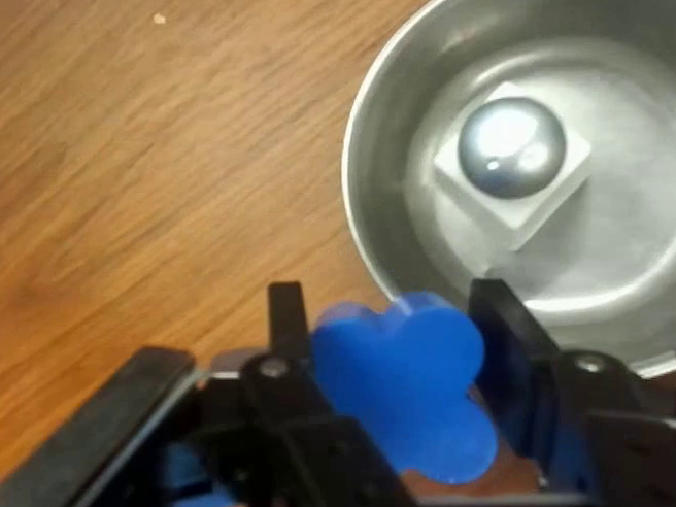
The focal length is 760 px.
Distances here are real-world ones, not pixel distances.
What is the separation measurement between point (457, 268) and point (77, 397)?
15.5cm

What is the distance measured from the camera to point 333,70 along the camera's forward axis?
0.273 meters

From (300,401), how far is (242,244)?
16.5 centimetres

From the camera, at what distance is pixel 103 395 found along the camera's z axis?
11.6cm

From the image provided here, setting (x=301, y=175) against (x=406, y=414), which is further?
(x=301, y=175)

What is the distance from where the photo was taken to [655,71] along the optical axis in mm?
233

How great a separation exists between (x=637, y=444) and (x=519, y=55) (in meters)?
0.163

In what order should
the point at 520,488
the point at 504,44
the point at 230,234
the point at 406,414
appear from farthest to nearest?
the point at 230,234, the point at 520,488, the point at 504,44, the point at 406,414

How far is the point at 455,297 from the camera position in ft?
0.797

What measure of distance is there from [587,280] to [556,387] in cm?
12.2

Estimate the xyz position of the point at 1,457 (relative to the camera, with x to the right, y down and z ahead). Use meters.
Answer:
(-0.136, 0.083, 0.295)

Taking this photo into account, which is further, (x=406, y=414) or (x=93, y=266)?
(x=93, y=266)

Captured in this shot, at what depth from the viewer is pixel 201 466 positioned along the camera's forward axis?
0.115m

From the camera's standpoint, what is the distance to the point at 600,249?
246mm

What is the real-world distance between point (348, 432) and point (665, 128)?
7.03 inches

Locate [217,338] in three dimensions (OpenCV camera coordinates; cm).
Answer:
(-4.5, 3.2, 27.7)

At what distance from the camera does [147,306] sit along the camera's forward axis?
0.935ft

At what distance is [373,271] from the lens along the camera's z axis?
21.5cm

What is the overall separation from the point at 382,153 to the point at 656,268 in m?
0.091

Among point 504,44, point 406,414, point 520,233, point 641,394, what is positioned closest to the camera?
point 641,394

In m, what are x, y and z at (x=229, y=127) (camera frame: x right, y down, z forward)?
(-0.041, -0.047, 0.280)

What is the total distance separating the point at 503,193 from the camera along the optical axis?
18.8 cm

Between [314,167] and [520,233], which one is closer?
[520,233]
